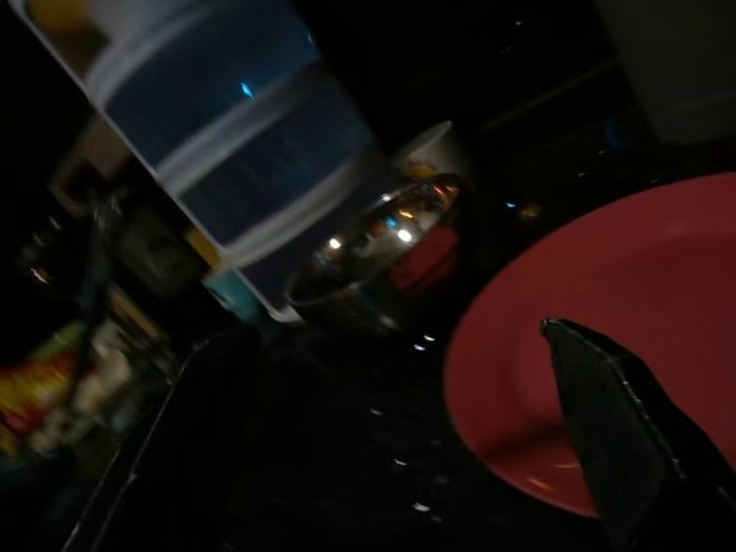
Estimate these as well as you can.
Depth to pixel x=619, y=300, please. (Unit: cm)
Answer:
roughly 25.5 cm
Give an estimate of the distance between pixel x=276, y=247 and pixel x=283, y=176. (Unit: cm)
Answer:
roughly 7.6 cm
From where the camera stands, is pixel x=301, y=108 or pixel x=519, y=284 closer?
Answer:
pixel x=519, y=284
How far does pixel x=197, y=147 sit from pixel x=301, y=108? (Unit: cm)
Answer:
roughly 11.4 cm
